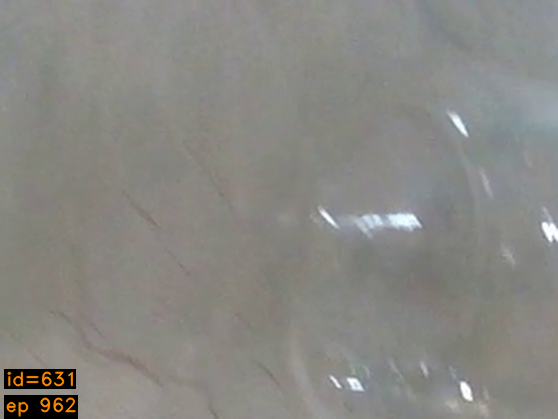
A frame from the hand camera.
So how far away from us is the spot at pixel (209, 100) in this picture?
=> Roughly 16 cm.
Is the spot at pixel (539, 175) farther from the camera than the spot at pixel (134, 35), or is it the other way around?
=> I'd go with the spot at pixel (539, 175).
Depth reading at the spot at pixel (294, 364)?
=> 19 cm or so.
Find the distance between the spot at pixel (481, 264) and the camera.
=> Depth: 25 cm.
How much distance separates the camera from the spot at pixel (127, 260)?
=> I'd say 15 cm.
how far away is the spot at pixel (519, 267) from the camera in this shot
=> Somewhere near 27 cm.
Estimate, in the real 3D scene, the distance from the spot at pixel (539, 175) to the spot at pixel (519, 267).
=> roughly 3 cm
